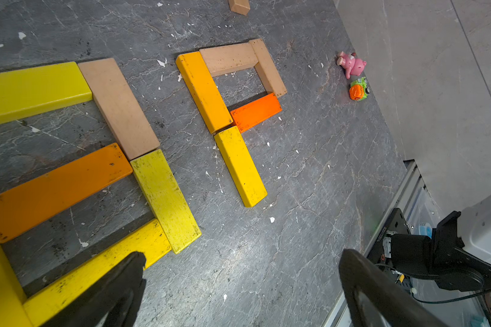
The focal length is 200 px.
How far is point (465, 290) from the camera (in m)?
0.29
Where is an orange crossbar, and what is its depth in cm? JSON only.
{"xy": [13, 211], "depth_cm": 13.5}
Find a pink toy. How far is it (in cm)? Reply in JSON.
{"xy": [353, 65], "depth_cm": 45.6}
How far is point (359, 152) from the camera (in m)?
0.42
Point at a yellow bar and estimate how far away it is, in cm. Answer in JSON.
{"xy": [152, 172], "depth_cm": 18.6}
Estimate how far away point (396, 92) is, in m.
0.56
